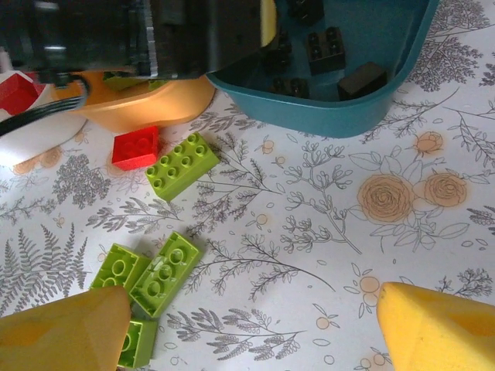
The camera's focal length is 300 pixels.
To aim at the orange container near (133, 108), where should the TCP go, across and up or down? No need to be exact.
left: 103 mm, up: 20 mm

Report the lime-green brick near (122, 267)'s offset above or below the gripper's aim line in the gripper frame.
down: 104 mm

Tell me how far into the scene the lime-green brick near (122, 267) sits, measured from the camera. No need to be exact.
~262 mm

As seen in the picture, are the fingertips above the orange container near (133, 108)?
no

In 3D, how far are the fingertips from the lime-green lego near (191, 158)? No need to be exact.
~195 mm

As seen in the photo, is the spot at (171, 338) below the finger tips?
yes

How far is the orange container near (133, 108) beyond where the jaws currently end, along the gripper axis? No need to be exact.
~203 mm

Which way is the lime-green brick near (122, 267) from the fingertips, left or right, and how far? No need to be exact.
left: 111 mm

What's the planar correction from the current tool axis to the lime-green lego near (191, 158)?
left: 52 mm, down: 21 mm

